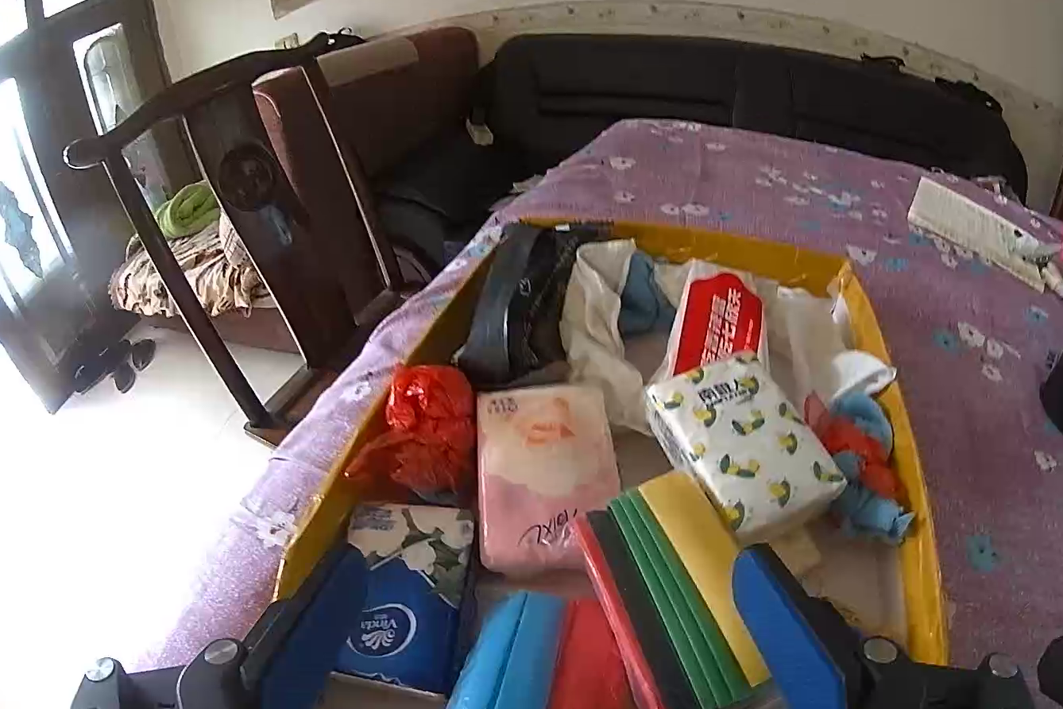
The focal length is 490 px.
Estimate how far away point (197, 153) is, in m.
0.479
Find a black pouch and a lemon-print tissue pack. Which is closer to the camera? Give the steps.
Black pouch: at (515, 337), depth ≈ 22.5 cm
Lemon-print tissue pack: at (722, 423), depth ≈ 17.7 cm
Depths: 17.7 < 22.5
Closer: lemon-print tissue pack
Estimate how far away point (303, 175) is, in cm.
99.6
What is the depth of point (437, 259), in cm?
126.6
